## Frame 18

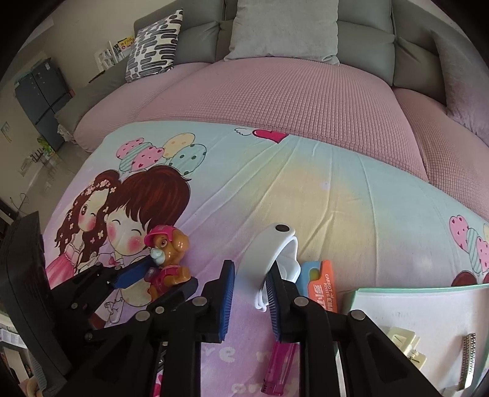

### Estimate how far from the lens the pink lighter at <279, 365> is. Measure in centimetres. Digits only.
11.3

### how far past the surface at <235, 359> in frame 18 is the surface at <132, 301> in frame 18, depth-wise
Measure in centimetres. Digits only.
4.2

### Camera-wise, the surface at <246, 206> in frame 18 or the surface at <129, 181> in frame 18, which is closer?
surface at <246, 206> in frame 18

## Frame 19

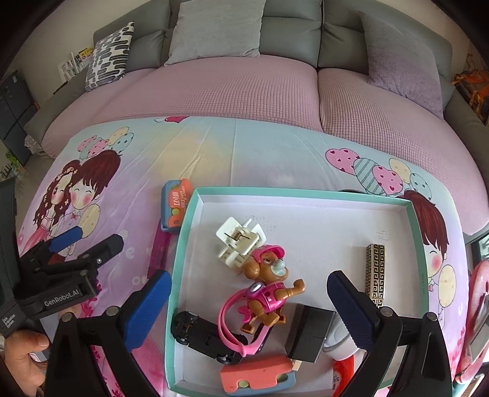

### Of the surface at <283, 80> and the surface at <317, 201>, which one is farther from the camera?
surface at <283, 80>

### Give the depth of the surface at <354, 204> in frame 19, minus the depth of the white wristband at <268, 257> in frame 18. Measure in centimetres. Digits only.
10.3

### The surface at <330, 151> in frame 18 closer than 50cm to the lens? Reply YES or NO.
YES.

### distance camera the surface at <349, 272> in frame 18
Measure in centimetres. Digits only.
14.8

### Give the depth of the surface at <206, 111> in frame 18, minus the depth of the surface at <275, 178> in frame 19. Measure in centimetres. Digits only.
11.6

